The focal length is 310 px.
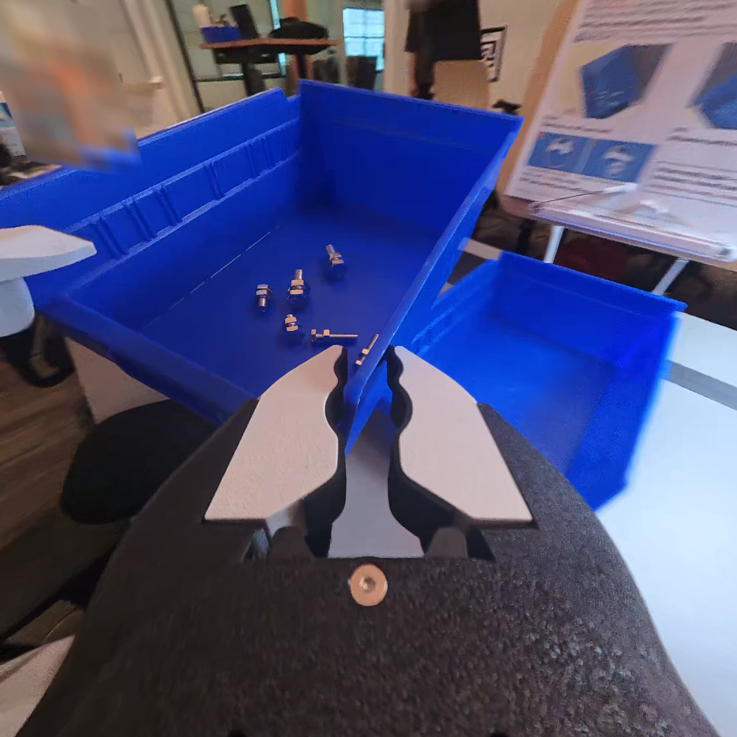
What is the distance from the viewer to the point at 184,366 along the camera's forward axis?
14.6cm

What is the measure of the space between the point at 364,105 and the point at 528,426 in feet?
1.187

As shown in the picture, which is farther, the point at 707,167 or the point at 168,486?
the point at 707,167

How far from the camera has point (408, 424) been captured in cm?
8.6

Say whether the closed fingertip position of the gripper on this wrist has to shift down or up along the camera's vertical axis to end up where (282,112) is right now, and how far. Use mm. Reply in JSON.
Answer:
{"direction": "up", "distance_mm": 224}

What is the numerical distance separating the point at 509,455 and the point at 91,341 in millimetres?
204

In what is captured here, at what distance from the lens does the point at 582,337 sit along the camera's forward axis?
42.8 cm

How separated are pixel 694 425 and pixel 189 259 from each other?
54.5 cm

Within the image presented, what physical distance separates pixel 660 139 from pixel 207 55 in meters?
5.722

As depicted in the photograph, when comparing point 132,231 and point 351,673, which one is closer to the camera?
point 351,673

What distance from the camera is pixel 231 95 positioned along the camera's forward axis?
13.947 feet

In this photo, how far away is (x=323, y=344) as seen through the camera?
0.234 metres

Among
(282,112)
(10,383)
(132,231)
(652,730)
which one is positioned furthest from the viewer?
(10,383)

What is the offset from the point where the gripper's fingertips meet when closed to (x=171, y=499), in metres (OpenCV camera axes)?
(-0.042, 0.036, -0.078)

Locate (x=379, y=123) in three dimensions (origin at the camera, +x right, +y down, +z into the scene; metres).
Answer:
(0.010, -0.222, 0.280)

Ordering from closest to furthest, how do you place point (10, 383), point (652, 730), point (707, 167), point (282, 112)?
point (652, 730) → point (282, 112) → point (707, 167) → point (10, 383)

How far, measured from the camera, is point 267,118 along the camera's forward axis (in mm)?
270

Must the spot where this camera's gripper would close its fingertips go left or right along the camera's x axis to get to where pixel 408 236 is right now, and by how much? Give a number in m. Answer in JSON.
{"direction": "right", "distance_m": 0.041}

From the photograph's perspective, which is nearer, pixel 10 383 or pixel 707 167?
pixel 707 167

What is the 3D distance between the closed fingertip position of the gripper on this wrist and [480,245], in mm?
667

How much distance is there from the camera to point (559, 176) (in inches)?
15.27

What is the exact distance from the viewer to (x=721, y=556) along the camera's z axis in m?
0.259

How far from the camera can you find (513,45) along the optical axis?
357.5 cm

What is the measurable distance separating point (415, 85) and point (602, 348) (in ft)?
8.274

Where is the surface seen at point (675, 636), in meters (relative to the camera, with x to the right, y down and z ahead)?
(0.222, 0.194, 0.224)

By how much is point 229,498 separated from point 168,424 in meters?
0.332

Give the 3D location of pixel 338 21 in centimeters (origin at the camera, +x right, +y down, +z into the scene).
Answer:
(-44.7, -514.5, 458.2)
